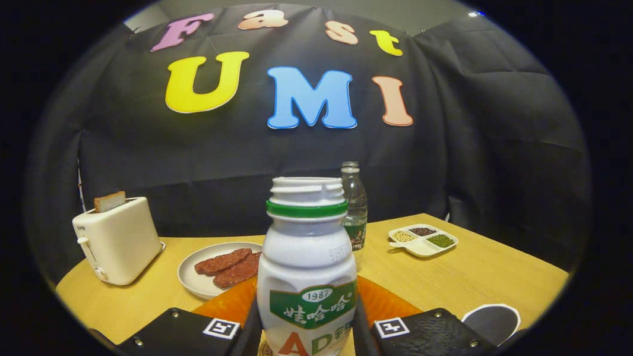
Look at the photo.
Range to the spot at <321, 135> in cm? I'd say 65.0 centimetres.
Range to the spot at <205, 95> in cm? I'd say 51.5 centimetres.
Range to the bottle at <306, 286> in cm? I'd say 7.5 centimetres.
